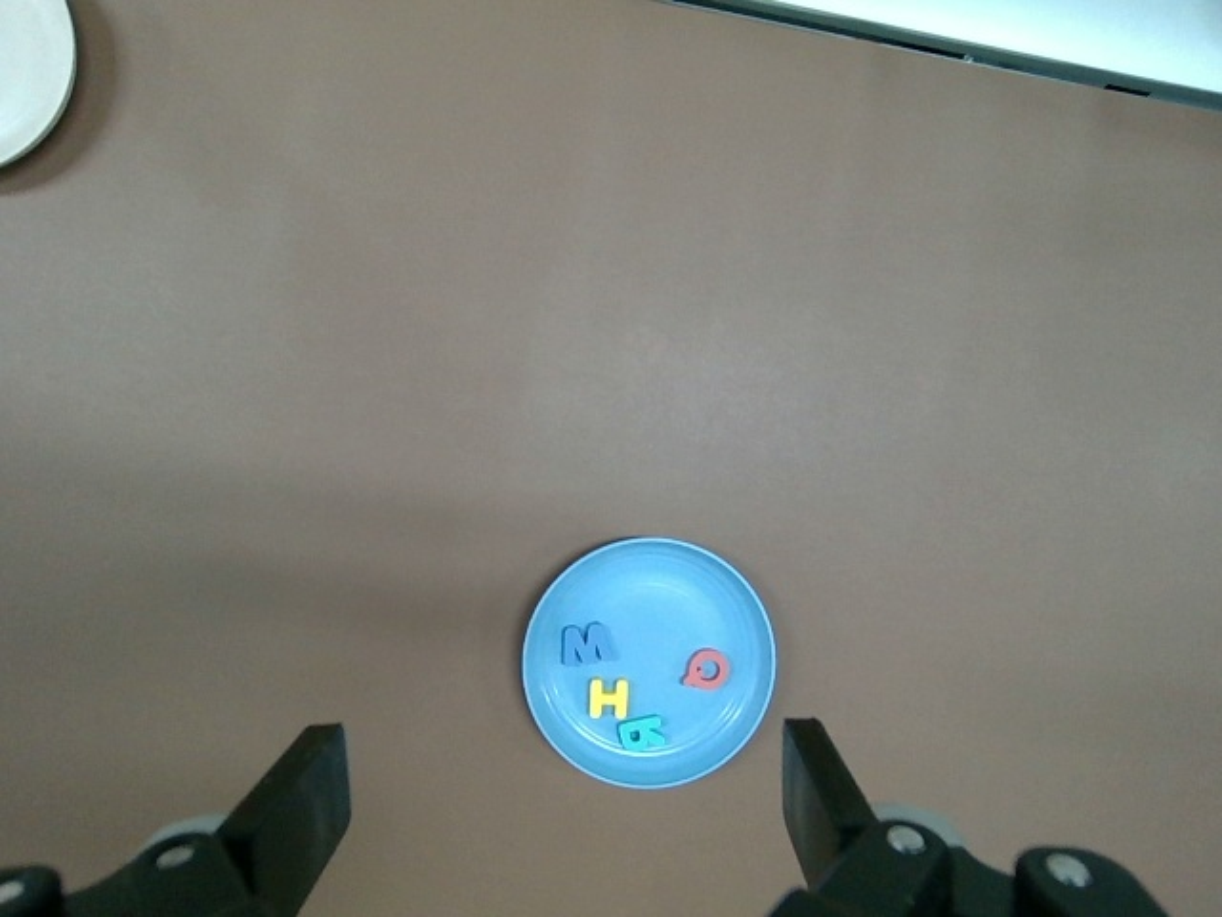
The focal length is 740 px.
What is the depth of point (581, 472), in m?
0.59
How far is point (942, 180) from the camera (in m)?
0.59
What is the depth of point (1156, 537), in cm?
61.0
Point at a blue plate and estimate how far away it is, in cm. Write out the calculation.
Location: (652, 648)
Edges: (524, 663), (774, 663)
Size in the image = 774 - 524 = 250 px
Actual size ≈ 19.5 cm
Distance = focal length * actual size / size in the image = 740 * 19.5 / 250 = 57.7 cm
